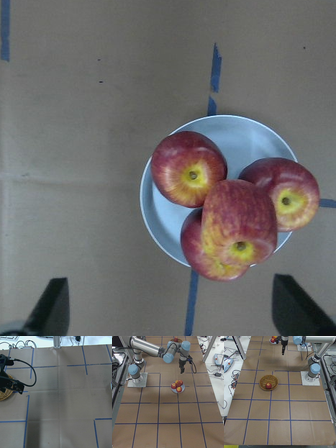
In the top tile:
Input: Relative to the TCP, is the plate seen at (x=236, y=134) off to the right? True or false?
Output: True.
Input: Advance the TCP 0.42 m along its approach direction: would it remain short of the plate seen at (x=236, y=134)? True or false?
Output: False.
